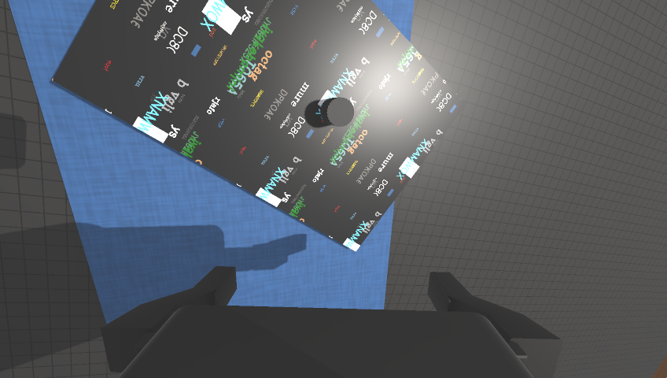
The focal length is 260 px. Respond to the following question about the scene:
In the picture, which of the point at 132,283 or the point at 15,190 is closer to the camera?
the point at 15,190

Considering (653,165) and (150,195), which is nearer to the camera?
(150,195)

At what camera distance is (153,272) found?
193 millimetres

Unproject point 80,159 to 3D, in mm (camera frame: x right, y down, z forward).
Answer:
(-154, -18, 160)

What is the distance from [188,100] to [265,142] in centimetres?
5.1

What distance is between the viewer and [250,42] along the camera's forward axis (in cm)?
15.7

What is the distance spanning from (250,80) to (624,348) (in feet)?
2.258

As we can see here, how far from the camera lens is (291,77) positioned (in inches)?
6.65

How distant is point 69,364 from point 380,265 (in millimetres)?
256

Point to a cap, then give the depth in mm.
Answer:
[337, 111], 163 mm

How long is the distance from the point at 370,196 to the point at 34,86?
21.6 centimetres

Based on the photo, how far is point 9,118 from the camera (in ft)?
0.485

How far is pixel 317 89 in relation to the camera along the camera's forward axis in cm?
17.5

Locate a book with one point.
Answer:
[271, 97]

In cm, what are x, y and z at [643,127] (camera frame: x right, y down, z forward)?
(33.9, -6.7, 28.7)

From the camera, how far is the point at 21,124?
0.150m

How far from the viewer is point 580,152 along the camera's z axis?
27.3cm

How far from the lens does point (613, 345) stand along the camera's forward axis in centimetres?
42.3

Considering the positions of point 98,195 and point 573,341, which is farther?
point 573,341
